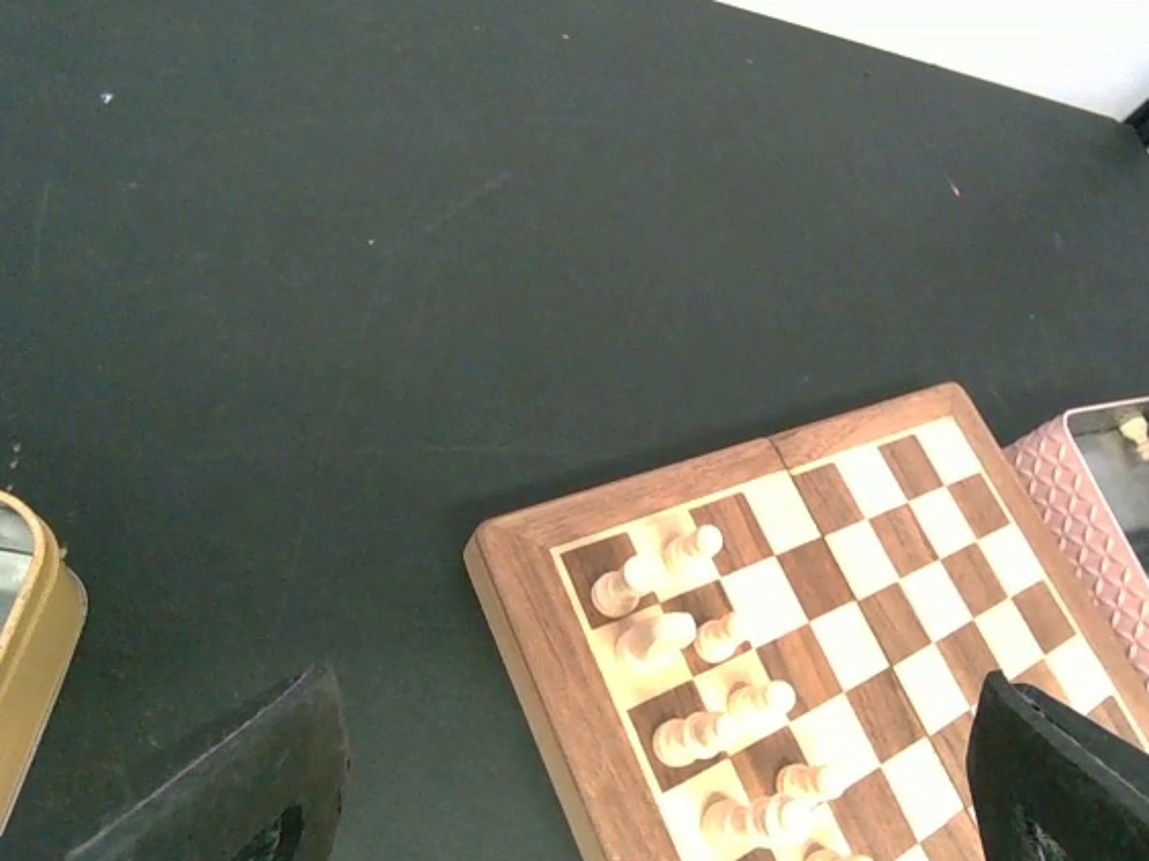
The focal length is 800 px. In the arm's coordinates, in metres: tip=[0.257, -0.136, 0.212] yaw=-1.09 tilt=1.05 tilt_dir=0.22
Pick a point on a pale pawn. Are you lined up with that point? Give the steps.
Pale pawn: at (619, 590)
Where the gripper would land, going straight down: (401, 851)
Gap right in the image: about 0.058 m
Gap up in the image: about 0.087 m
Image right, in the arm's axes = (cos(yaw), sin(yaw)) = (cos(-1.09), sin(-1.09)) = (0.462, -0.887)
Image up, in the arm's axes = (-sin(yaw), cos(yaw)) = (0.887, 0.462)
Move = gap right * image right + gap up * image up = 0.058 * (0.462, -0.887) + 0.087 * (0.887, 0.462) = (0.104, -0.011) m
Target = tip + move = (0.257, -0.136) + (0.104, -0.011) = (0.361, -0.147) m
Length of the move = sqrt(0.104^2 + (-0.011)^2) = 0.105 m
Lined up (within 0.02 m)? 0.105 >= 0.02, so no
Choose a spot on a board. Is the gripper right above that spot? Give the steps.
Board: at (890, 566)
Where the gripper would land, going straight down: (401, 851)
Gap right in the image: about 0.190 m
Gap up in the image: about 0.123 m
Image right, in the arm's axes = (cos(yaw), sin(yaw)) = (cos(-1.09), sin(-1.09)) = (0.462, -0.887)
Image up, in the arm's axes = (-sin(yaw), cos(yaw)) = (0.887, 0.462)
Move = gap right * image right + gap up * image up = 0.190 * (0.462, -0.887) + 0.123 * (0.887, 0.462) = (0.197, -0.112) m
Target = tip + move = (0.257, -0.136) + (0.197, -0.112) = (0.454, -0.248) m
Length of the move = sqrt(0.197^2 + (-0.112)^2) = 0.227 m
Lined up (within 0.02 m)? 0.227 >= 0.02, so no
